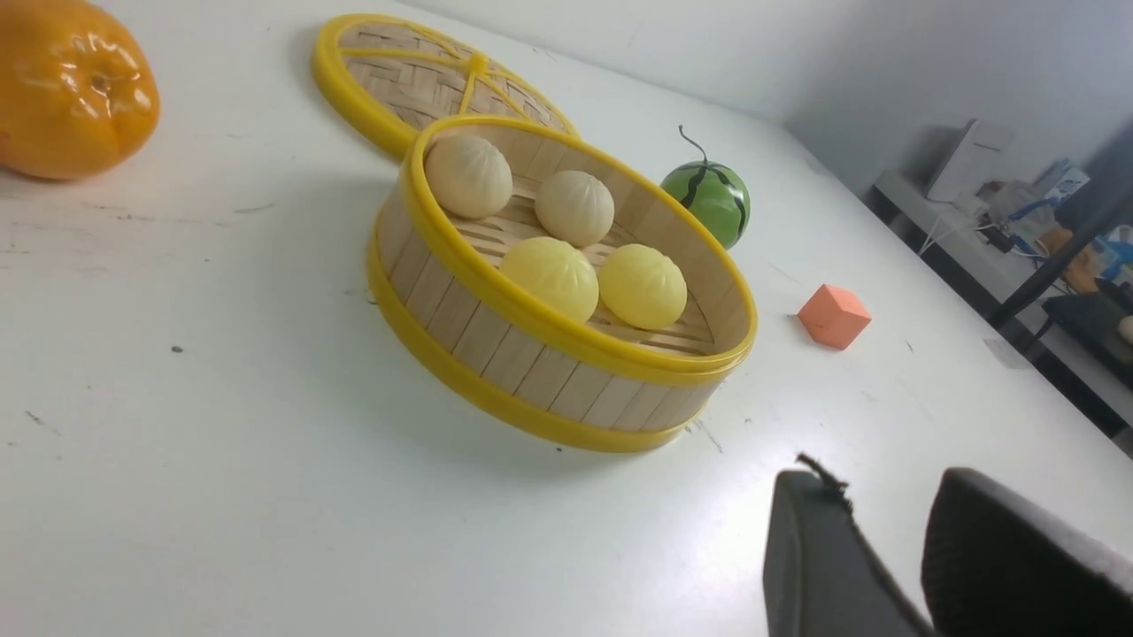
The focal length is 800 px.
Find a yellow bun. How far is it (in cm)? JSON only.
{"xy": [549, 268], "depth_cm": 39.5}
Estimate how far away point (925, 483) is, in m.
0.55
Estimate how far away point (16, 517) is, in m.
0.25
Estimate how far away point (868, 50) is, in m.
1.11
